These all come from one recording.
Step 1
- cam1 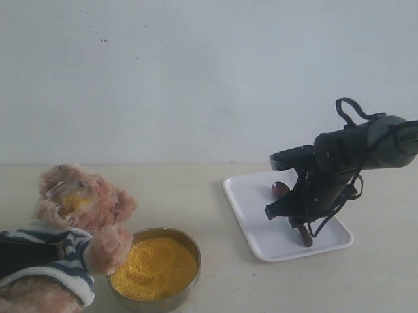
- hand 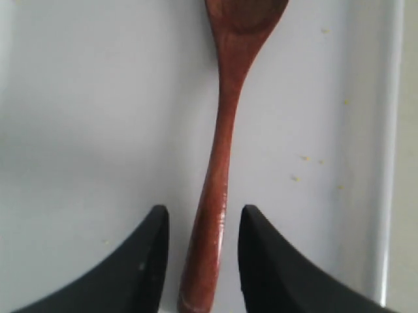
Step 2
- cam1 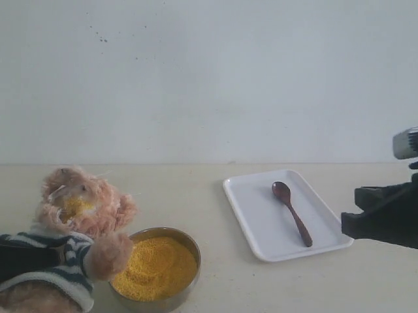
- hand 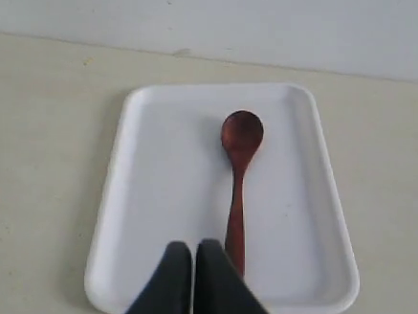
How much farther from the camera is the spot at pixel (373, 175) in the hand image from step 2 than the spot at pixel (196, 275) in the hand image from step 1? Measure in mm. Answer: 314 millimetres
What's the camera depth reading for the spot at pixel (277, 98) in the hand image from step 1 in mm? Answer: 150 millimetres
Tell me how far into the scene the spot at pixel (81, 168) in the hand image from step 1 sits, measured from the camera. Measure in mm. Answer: 141 millimetres
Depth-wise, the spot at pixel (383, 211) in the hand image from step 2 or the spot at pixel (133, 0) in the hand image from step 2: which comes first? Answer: the spot at pixel (383, 211) in the hand image from step 2
